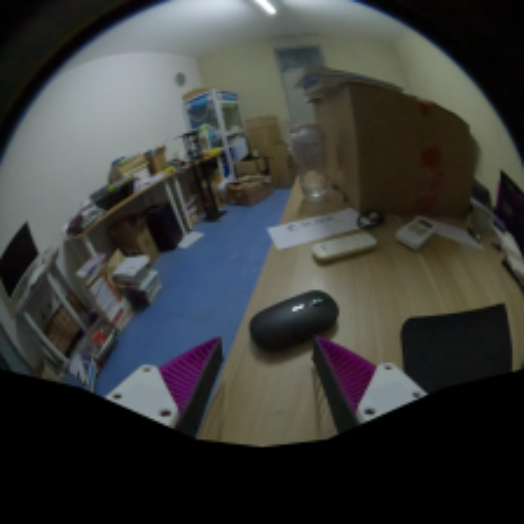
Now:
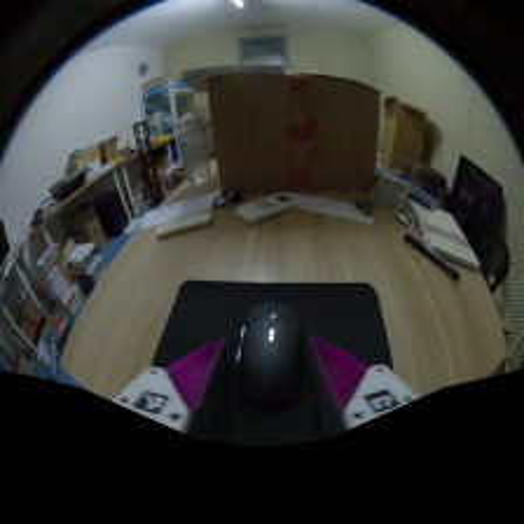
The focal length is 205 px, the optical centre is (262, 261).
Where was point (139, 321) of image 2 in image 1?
hidden
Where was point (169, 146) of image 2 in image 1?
[220, 159]
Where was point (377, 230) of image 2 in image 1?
[488, 256]
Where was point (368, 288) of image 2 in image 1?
[503, 306]
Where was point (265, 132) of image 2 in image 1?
[405, 152]
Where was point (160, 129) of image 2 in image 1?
[209, 142]
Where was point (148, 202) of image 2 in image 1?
[202, 216]
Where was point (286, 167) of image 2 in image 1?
[419, 190]
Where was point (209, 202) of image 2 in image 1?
[352, 222]
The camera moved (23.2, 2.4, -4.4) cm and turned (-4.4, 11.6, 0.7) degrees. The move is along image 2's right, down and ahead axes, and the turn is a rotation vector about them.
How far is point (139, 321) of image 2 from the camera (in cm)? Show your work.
Match in image 1: hidden, so can't triangulate
Estimated depth ≈ 22.8 cm
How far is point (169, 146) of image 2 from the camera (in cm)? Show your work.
Match in image 1: (220, 159)
Lens distortion: too large to triangulate
Estimated depth ≈ 255.0 cm
